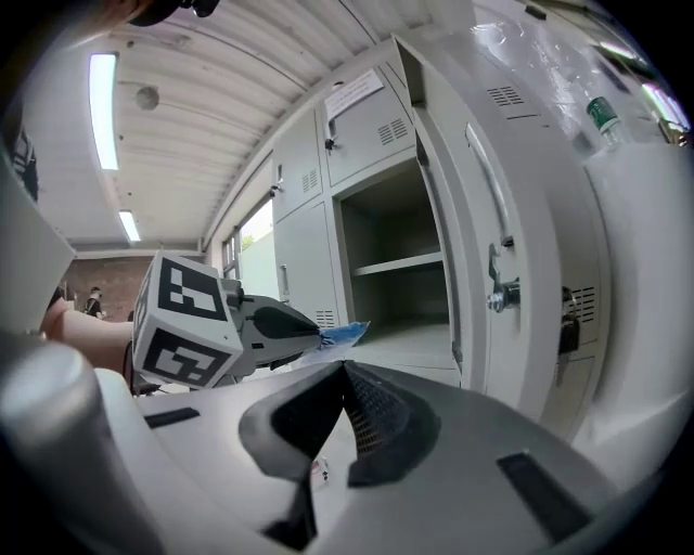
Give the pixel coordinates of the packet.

column 343, row 334

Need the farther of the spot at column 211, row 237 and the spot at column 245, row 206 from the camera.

The spot at column 211, row 237.

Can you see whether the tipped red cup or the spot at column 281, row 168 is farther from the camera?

Not in view.

